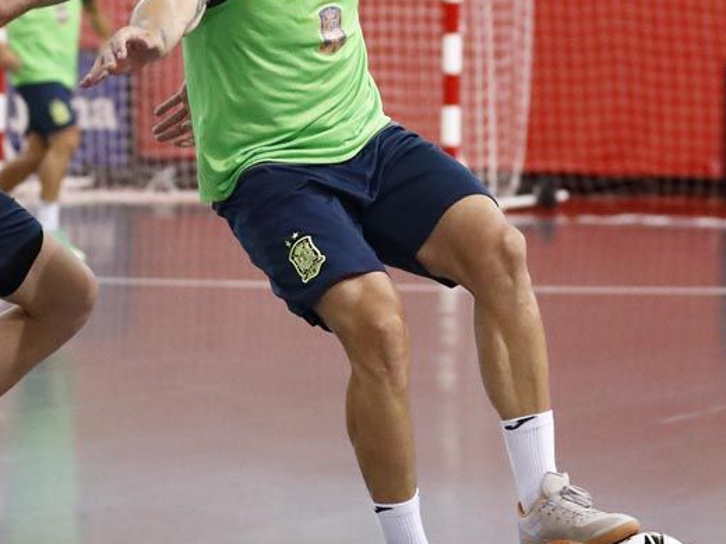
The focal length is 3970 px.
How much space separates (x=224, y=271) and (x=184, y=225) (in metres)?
4.60

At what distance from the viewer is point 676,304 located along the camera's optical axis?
1942 centimetres

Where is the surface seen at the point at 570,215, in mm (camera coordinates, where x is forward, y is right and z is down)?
(27732, 1444, -395)

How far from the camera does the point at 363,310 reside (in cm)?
905

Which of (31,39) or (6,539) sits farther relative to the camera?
(31,39)

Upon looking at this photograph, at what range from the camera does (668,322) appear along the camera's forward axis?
18.3 metres

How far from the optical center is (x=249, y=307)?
19175 mm

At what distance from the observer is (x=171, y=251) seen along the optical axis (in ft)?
76.7

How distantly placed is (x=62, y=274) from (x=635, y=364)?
20.8 feet

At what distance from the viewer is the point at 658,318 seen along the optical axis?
60.7 ft

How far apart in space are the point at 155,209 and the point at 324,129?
1856 centimetres

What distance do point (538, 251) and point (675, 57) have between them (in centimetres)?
697

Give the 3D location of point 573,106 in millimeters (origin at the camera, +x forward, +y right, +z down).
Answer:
(30705, 1621, -1278)

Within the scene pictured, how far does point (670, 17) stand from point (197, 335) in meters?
13.3

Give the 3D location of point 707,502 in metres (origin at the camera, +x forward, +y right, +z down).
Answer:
(11.49, 0.99, 0.67)

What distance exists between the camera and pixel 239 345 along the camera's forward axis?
17.0m

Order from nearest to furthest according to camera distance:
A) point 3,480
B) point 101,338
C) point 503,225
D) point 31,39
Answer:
point 503,225
point 3,480
point 101,338
point 31,39

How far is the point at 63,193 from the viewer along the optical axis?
29.1 m

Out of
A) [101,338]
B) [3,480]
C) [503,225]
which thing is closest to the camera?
[503,225]

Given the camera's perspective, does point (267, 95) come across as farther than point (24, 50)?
No

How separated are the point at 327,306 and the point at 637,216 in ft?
61.1

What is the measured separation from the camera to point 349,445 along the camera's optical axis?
13172 millimetres

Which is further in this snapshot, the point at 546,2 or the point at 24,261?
the point at 546,2
